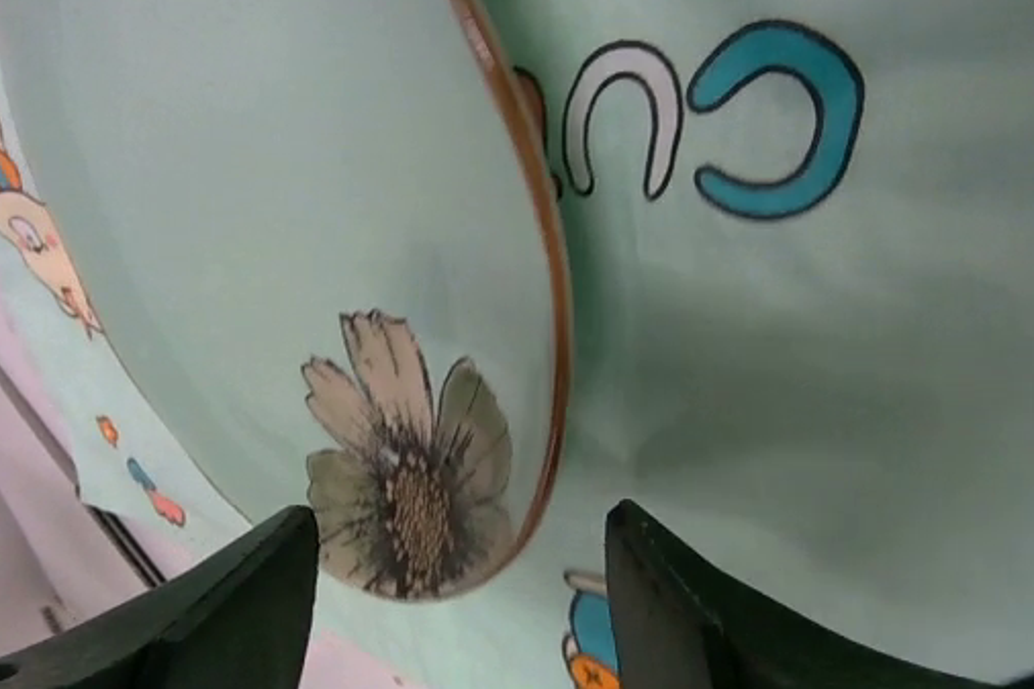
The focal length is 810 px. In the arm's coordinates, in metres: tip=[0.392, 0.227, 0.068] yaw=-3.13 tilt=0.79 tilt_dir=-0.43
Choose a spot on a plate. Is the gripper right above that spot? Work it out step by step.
Plate: pixel (283, 146)
Going straight down, the gripper lands at: (534, 465)
Offset right in the image ≈ -0.076 m
Offset up in the image ≈ 0.051 m
Image right, in the arm's axes = (cos(yaw), sin(yaw)) = (cos(-3.13), sin(-3.13)) = (-1.000, -0.012)
Image up, in the arm's axes = (-sin(yaw), cos(yaw)) = (0.012, -1.000)
Move = offset right × image right + offset up × image up = -0.076 × (-1.000, -0.012) + 0.051 × (0.012, -1.000) = (0.077, -0.050) m
Target = tip + move = (0.392, 0.227) + (0.077, -0.050) = (0.469, 0.177) m
Distance to move = √(0.077² + (-0.050)²) = 0.092 m
Lined up (within 0.02 m)? 0.092 ≥ 0.02, so no
